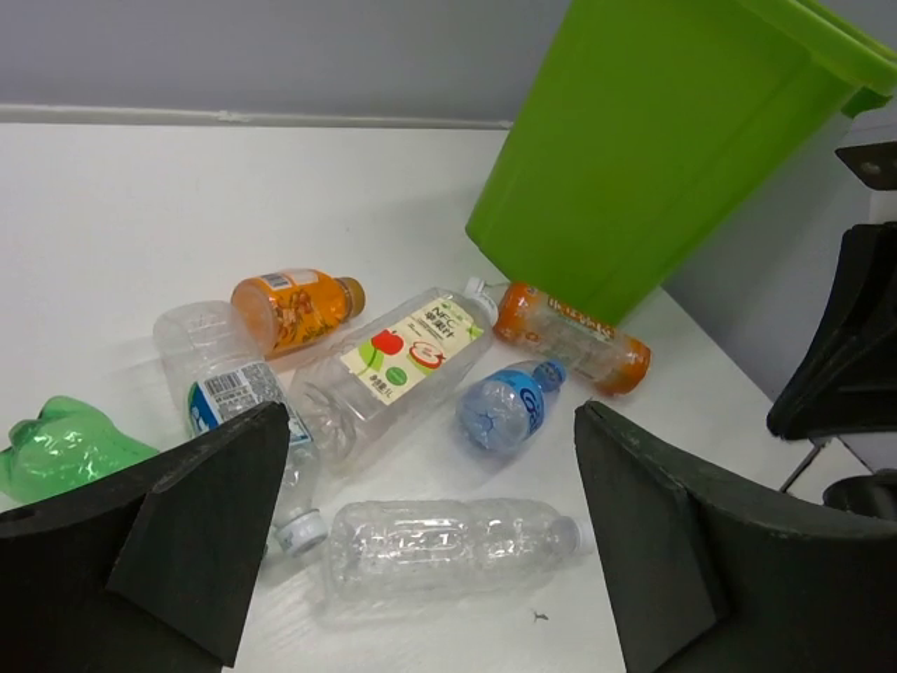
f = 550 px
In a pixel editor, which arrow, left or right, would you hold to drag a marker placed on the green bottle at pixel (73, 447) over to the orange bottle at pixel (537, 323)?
right
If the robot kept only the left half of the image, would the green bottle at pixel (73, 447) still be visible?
yes
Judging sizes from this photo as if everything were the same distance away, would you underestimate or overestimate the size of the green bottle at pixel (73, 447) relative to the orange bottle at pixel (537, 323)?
overestimate
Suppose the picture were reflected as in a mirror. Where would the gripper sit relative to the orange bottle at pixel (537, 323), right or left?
right
